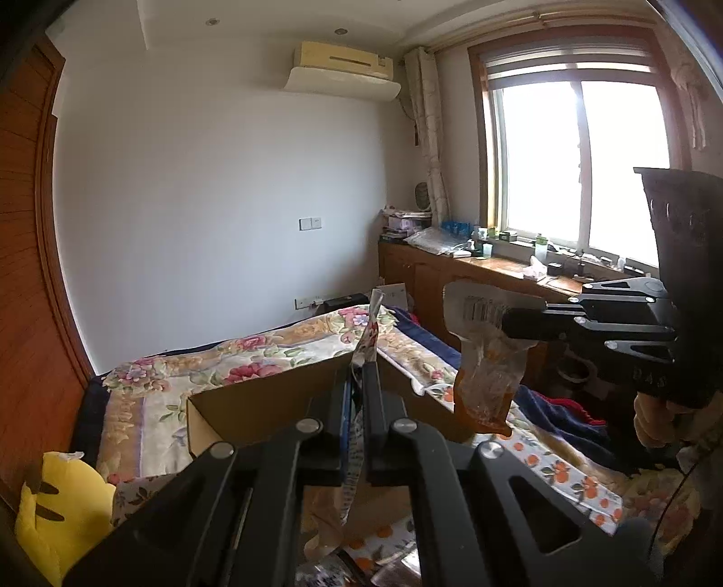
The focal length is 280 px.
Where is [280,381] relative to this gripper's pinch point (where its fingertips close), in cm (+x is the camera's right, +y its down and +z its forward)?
(-11.4, 8.5, 25.3)

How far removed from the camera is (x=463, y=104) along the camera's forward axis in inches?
62.84

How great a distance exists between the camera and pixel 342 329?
1.30 m

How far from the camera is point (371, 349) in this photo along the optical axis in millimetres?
134

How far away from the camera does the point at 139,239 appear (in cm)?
137.1

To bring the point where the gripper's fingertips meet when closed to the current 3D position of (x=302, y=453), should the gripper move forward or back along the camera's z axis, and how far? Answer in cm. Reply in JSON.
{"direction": "back", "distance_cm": 5.8}

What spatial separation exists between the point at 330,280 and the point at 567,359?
1.83 meters

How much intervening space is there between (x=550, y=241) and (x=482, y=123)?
3.098 ft

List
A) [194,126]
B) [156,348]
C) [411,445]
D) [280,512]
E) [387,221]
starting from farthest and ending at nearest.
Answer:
[387,221], [156,348], [194,126], [411,445], [280,512]

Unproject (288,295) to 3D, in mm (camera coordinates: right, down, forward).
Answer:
(-537, -33, 2069)

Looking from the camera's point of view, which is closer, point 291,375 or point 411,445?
point 411,445

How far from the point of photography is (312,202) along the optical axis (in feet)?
6.34

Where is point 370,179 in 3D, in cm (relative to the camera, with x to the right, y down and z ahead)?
(8.9, -97.0, 209.4)

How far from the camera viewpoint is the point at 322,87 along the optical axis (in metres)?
1.55

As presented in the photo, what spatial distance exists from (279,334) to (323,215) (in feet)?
3.62

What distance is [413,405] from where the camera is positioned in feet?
1.22

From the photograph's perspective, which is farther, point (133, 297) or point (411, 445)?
point (133, 297)

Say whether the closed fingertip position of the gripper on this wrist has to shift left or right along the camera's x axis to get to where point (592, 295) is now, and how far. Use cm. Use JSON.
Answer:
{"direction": "right", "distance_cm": 15.3}

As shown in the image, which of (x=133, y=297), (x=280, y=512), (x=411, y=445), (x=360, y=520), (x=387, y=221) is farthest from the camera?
(x=387, y=221)

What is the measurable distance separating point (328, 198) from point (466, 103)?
130.8cm

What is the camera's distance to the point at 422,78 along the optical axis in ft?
5.23

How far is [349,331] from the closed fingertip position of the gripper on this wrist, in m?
1.17

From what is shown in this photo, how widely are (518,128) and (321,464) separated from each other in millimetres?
2173

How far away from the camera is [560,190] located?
1.34 metres

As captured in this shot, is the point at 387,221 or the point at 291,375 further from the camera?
the point at 387,221

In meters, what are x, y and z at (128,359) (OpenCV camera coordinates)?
(-1.730, 0.451, 1.509)

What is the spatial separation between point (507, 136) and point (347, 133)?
3.955ft
